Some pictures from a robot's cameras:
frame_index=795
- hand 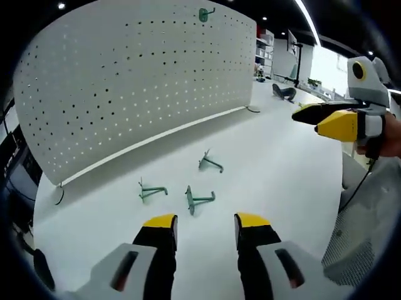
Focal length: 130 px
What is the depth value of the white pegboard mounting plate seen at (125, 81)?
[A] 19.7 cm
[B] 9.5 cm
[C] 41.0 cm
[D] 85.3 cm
A
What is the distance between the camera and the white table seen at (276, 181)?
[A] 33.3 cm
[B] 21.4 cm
B
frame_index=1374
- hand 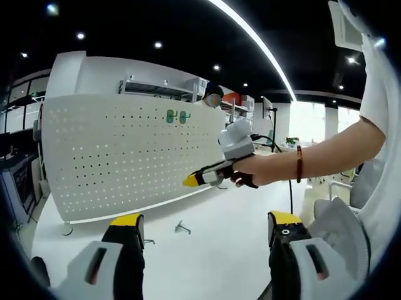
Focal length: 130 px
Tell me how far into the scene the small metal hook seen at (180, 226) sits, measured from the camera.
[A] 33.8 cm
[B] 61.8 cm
A
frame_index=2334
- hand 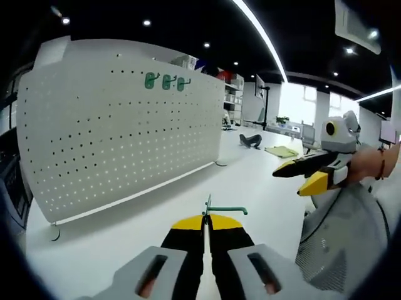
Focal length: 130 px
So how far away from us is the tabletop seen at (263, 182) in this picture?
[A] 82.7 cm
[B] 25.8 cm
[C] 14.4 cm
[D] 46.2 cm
D
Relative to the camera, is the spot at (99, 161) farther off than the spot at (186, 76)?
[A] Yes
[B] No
B
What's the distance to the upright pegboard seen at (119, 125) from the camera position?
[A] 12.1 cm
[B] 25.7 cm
B
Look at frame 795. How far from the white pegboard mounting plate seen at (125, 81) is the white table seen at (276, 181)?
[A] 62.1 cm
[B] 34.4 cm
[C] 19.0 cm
B
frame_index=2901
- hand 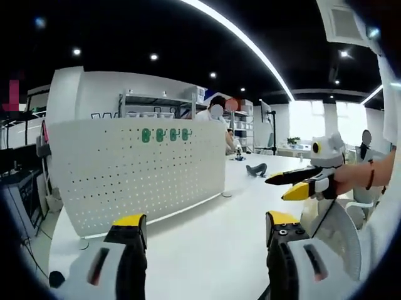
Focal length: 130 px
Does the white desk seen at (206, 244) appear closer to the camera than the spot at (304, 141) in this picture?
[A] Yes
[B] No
A
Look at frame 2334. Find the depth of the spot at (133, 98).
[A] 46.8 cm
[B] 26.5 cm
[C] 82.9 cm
B
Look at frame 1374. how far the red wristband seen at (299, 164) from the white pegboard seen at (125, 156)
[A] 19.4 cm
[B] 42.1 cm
B
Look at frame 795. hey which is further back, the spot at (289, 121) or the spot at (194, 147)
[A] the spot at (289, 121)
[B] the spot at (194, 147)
A
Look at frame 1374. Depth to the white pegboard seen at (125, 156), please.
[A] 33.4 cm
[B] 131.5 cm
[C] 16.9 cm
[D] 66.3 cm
A
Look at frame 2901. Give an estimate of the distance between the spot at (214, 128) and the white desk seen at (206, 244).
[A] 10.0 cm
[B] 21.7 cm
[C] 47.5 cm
C
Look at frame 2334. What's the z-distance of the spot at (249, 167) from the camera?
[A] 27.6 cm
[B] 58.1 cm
B
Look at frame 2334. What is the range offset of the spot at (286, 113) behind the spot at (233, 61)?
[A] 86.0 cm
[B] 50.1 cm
A
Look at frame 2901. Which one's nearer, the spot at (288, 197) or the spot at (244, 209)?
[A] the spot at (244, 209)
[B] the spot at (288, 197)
B
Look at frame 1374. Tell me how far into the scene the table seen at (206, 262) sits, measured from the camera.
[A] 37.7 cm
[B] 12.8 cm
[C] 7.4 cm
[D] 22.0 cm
D
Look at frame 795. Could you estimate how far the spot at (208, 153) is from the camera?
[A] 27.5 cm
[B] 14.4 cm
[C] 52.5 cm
A
